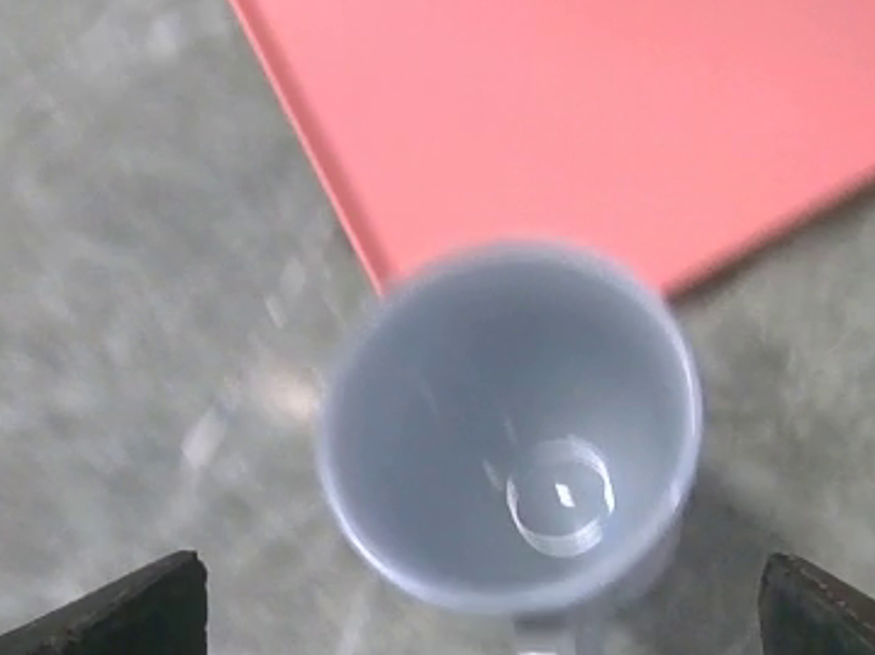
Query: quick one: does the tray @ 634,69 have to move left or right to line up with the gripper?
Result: Left.
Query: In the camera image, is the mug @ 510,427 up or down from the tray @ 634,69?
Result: Down.
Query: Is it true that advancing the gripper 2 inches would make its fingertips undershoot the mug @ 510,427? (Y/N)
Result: Y.
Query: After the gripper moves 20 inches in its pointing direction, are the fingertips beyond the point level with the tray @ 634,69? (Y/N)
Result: Y.
